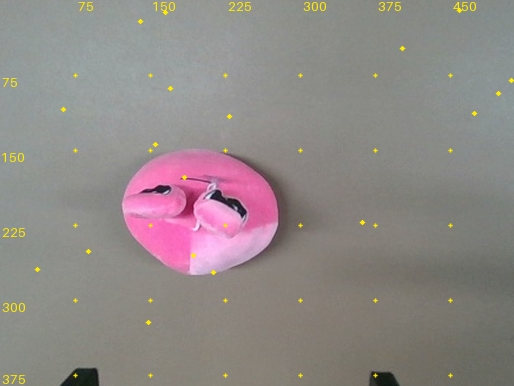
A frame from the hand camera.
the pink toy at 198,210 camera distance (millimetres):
442
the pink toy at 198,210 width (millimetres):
160
